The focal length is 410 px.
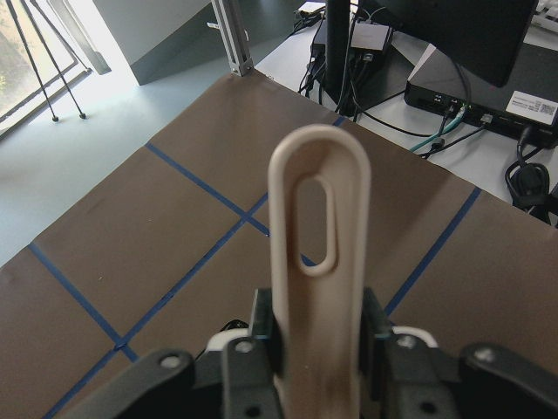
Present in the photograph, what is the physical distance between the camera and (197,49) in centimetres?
194.6

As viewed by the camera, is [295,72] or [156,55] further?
[156,55]

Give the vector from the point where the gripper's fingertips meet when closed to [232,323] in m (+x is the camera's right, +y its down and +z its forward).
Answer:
(-0.080, 0.108, 0.361)

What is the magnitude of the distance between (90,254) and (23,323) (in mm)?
124

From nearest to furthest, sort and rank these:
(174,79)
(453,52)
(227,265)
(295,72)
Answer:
(227,265), (453,52), (295,72), (174,79)

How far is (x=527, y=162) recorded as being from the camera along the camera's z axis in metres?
0.653

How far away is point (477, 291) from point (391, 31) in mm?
543

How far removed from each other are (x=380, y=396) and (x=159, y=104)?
185.2 centimetres

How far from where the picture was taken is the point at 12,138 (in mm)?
1810

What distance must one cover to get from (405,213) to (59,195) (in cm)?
150.0

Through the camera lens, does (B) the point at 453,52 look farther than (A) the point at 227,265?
Yes

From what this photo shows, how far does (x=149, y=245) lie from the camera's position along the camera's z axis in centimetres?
59.4

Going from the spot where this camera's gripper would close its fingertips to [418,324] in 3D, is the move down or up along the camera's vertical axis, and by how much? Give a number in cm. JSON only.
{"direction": "down", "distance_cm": 10.2}

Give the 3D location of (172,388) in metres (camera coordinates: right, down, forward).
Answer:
(-0.027, 0.043, 0.097)

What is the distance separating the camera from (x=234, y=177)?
24.86 inches

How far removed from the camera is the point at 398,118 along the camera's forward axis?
2.416 ft

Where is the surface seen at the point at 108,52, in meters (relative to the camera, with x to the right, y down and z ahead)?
(-0.786, -0.689, 1.801)

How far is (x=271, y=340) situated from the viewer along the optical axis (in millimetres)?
121

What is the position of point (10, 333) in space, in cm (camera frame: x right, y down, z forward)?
(-37.9, 17.1, 55.7)

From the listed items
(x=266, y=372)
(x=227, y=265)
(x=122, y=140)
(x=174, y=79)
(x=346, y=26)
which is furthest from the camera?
(x=174, y=79)

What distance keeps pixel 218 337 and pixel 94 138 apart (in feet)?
6.020

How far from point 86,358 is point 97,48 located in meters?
1.700

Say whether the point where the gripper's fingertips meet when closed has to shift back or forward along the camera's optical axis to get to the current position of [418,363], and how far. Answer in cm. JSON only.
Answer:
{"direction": "back", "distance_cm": 6.0}

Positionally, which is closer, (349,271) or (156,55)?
(349,271)

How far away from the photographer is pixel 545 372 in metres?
0.097

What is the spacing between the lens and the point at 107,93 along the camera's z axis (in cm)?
186.8

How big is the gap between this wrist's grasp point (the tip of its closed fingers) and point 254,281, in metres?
0.395
